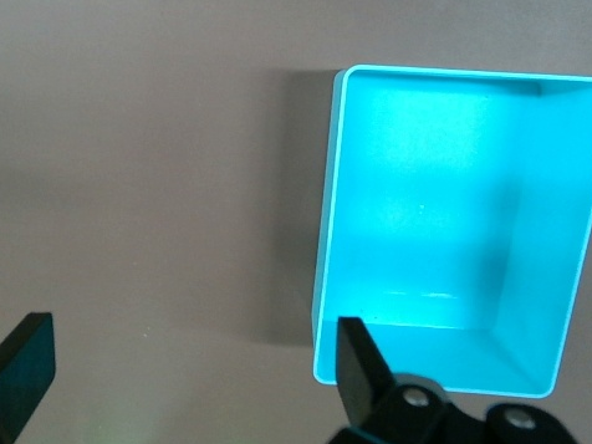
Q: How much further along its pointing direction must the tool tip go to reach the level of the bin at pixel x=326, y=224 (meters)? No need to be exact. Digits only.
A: 0.31
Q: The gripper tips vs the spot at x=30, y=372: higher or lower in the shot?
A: higher
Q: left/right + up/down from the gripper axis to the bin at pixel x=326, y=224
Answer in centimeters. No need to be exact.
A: right by 11, down by 5
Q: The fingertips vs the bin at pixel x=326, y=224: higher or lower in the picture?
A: lower
